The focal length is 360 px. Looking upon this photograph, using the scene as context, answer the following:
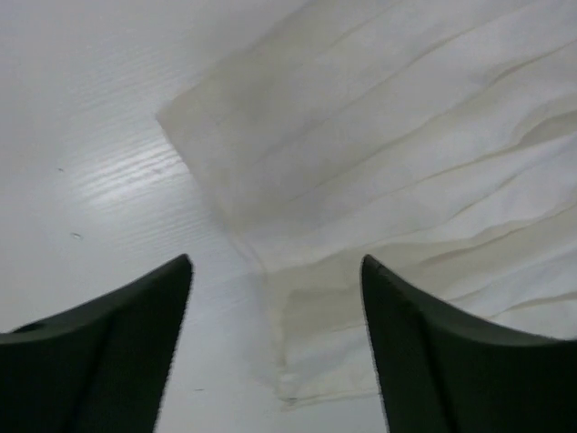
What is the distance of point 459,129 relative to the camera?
11.13 inches

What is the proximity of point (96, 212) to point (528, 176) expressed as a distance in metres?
0.350

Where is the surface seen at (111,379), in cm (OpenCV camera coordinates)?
(-4.2, 3.8, 8.3)

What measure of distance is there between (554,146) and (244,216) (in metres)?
0.266

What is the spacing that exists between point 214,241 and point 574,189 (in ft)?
1.037

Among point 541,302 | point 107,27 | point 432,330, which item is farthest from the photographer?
point 541,302

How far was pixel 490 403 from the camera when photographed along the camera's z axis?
58 millimetres

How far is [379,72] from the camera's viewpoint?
26.2 cm

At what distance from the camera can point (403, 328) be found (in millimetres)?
93

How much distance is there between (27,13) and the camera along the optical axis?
22.2 centimetres

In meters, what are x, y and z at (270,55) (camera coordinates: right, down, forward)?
(-0.012, -0.112, 0.248)

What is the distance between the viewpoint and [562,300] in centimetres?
34.7

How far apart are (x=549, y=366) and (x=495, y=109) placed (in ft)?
0.950

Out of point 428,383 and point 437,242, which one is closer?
point 428,383

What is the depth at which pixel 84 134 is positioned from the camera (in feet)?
0.808

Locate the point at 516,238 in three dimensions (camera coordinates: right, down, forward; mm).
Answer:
(206, 20, 319)

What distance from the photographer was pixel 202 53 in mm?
242

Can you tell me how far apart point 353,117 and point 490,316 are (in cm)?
23.5

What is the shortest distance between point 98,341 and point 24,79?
0.234m

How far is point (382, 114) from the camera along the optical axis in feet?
0.888

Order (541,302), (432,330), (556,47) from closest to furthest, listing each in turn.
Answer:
(432,330)
(556,47)
(541,302)

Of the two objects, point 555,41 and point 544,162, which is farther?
point 544,162

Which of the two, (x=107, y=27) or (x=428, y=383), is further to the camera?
(x=107, y=27)
